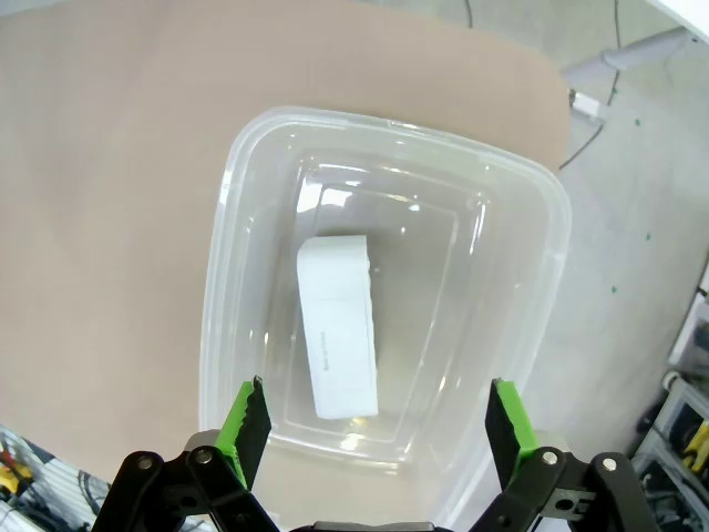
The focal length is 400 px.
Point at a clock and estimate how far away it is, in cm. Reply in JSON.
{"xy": [338, 326], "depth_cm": 27.4}
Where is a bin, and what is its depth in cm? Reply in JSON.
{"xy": [388, 125], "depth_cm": 20.5}
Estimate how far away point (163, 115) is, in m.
0.303
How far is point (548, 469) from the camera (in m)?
0.083
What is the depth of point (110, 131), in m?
0.307
